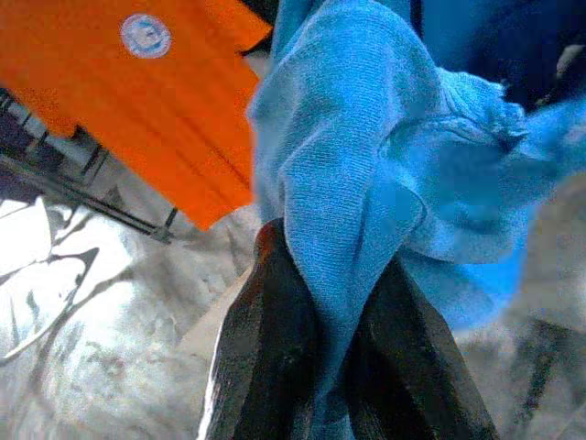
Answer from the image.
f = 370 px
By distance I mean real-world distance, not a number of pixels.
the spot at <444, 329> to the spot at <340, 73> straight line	53 millimetres
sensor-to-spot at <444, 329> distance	63 millimetres
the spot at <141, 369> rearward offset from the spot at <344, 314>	971 millimetres
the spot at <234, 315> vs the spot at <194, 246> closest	the spot at <234, 315>
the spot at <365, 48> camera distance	77 millimetres
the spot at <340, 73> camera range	76 millimetres
